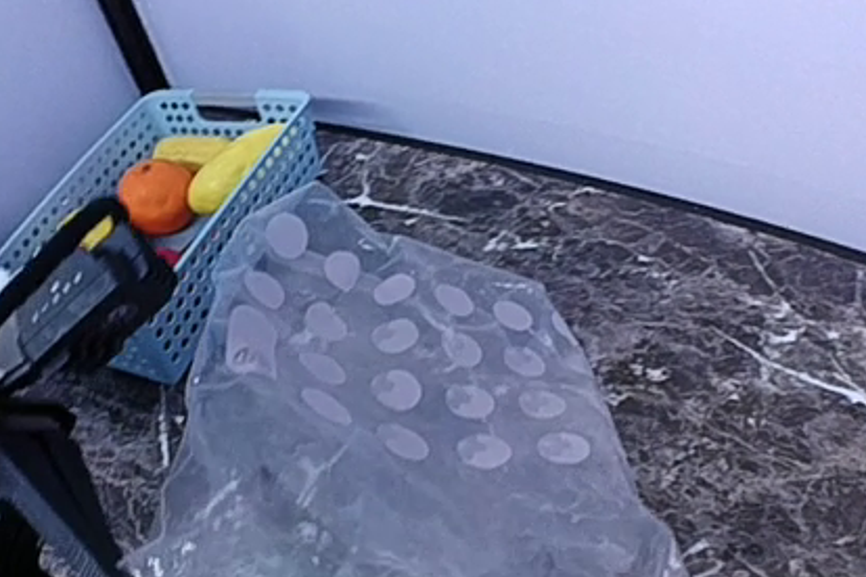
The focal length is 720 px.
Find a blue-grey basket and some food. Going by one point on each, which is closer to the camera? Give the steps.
Blue-grey basket: pixel (160, 352), depth ≈ 52.1 cm
Food: pixel (153, 187), depth ≈ 63.1 cm
Comparison: 52.1 < 63.1
Answer: blue-grey basket
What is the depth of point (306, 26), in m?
0.679
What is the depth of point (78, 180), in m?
0.654
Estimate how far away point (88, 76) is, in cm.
80.8
